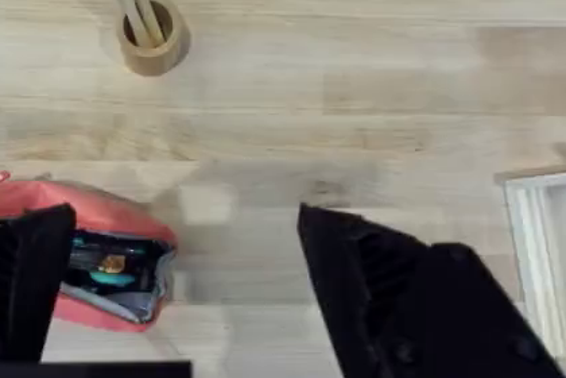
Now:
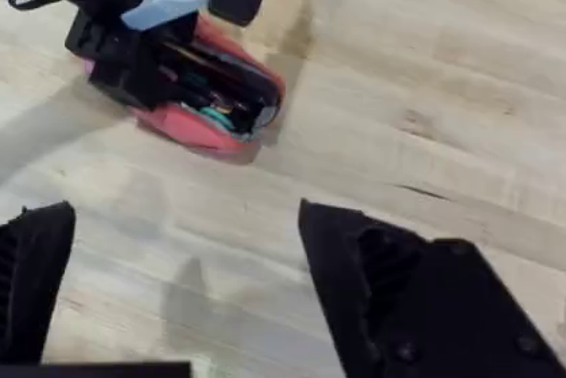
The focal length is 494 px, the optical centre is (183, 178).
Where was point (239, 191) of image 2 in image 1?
[165, 337]
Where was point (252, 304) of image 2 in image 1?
out of view
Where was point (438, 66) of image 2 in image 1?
[332, 121]
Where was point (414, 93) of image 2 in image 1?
[316, 161]
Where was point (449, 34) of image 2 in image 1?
[332, 80]
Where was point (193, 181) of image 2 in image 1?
[112, 344]
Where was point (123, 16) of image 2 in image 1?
out of view
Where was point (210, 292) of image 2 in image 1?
out of view
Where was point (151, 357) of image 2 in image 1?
out of view
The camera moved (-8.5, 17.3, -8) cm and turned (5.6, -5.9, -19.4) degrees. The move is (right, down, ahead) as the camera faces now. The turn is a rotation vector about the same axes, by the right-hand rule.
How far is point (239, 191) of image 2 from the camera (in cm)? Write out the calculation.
Same point in image 1: (165, 337)
Lens distortion: small
With the camera's turn undone = (165, 337) rotated by (-5.6, 5.9, 19.4) degrees = (153, 383)
Shift in y = 383 - 191 = 192 px
Pixels from centre = 383 - 178 = 205 px
Depth = (focal length × move down - pixels from centre × move ahead) / shift = (494 × 17.3 - 205 × (-8)) / 192 = (8546.2 - (-1640)) / 192 = 10186.2 / 192 = 53.1 cm
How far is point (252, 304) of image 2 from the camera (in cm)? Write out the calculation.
Same point in image 1: out of view, so can't triangulate
Depth ≈ 50.7 cm
